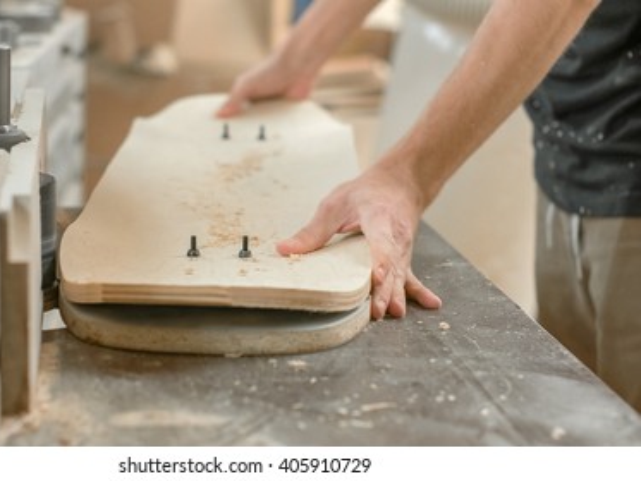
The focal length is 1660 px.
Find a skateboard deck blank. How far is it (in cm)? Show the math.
Pixel: (215, 212)
Edge pixels: (64, 239), (356, 170)
Apparent size = sqrt((356 - 64)^2 + (239 - 170)^2) = 300 px
Real size ≈ 22.5 cm
Depth = focal length * real size / apparent size = 1660 * 22.5 / 300 = 124.5 cm
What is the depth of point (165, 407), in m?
1.022
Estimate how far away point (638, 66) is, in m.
1.381
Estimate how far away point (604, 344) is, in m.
1.404
